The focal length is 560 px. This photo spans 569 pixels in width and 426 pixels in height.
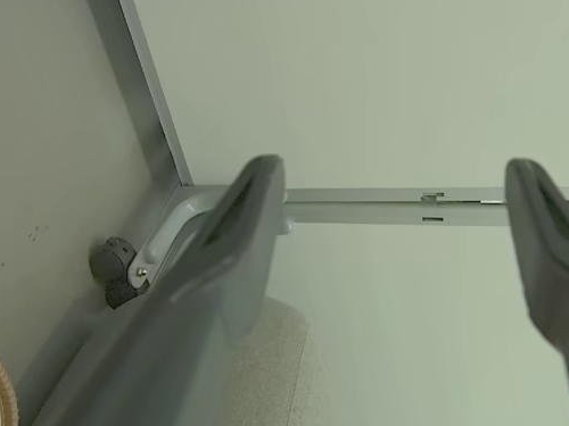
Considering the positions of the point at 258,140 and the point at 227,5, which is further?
the point at 258,140

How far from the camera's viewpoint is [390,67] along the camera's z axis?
752 millimetres

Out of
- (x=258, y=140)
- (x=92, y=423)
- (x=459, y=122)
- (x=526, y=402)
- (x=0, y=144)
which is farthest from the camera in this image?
(x=526, y=402)

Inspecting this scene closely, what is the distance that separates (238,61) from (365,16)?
19.8cm

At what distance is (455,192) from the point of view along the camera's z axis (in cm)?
86.0

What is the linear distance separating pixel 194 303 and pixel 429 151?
0.784m

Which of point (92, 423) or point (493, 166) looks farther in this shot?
point (493, 166)

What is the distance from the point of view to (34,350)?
0.758 meters

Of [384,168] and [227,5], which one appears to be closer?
[227,5]

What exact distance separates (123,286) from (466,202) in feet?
1.754

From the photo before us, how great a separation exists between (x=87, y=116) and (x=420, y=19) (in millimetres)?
488

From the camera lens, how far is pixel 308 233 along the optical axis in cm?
98.2

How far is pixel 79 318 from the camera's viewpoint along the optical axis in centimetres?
83.7

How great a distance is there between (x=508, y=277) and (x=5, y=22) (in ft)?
2.747

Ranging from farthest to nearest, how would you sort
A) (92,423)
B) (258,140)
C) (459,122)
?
(258,140) > (459,122) > (92,423)

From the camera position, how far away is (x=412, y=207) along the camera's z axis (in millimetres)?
902

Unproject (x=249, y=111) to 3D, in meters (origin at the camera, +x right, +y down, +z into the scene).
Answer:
(-0.051, -0.154, 0.850)

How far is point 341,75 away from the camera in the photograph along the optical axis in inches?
30.57

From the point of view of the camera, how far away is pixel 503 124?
2.515 feet

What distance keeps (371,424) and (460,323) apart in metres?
0.397

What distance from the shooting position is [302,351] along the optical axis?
2.485ft

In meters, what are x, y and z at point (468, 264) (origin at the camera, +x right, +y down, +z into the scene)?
(0.320, 0.090, 0.949)

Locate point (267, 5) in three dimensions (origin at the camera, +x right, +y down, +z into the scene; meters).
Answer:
(-0.023, -0.281, 0.735)
